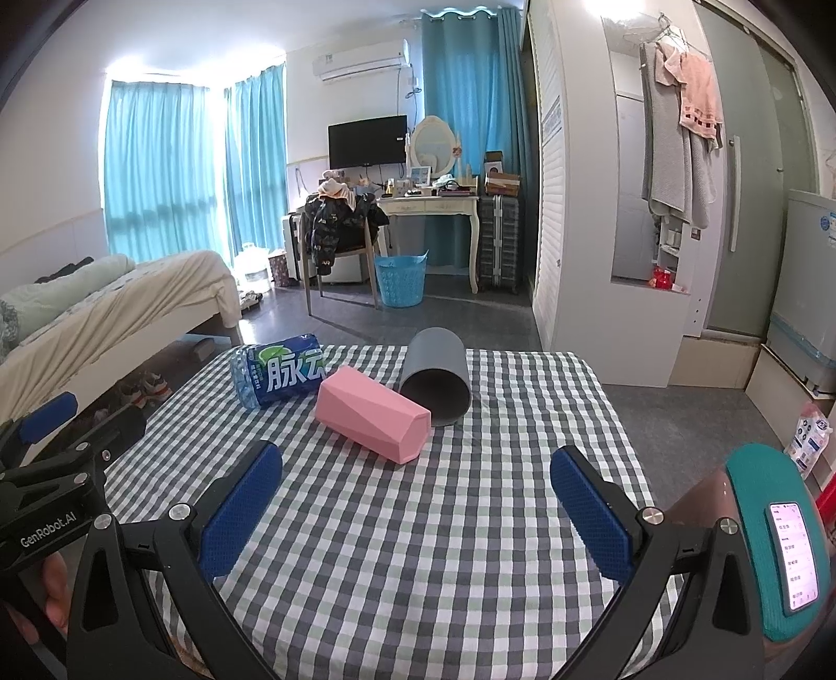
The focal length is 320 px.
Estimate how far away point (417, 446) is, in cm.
27.8
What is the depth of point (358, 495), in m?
0.249
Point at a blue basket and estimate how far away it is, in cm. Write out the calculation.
Location: (398, 274)
Endpoints: (401, 256), (404, 307)
Size in the image = √((404 - 401)² + (307 - 256)²) = 51 px
Actual size ≈ 34.0 cm
Depth = focal length · actual size / size in the image = 320 · 34.0 / 51 = 213.3 cm
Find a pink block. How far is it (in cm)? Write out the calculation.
Location: (358, 407)
Endpoints: (320, 385), (423, 443)
Size in the image = √((423 - 320)² + (443 - 385)²) = 118 px
Actual size ≈ 10.8 cm
Depth = focal length · actual size / size in the image = 320 · 10.8 / 118 = 29.3 cm
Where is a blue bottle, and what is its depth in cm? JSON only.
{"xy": [277, 371], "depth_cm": 33.9}
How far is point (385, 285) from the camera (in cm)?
206.7
